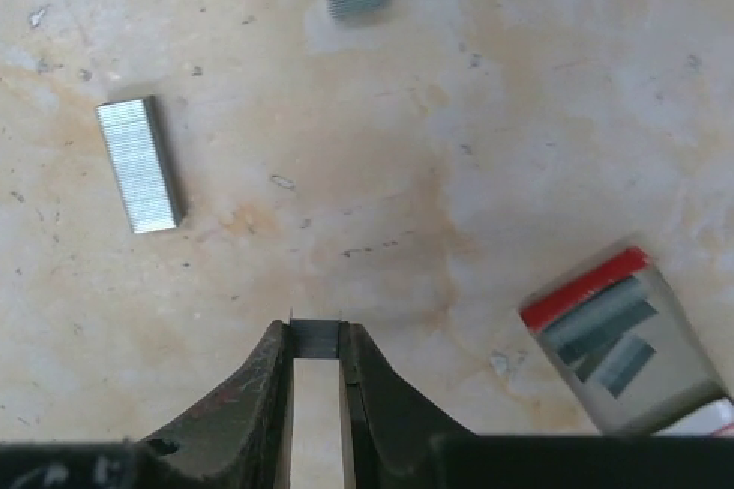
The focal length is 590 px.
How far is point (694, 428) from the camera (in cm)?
17.9
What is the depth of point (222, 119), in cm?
15.1
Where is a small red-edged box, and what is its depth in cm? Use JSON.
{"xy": [613, 330], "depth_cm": 16.7}
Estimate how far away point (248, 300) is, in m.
0.17
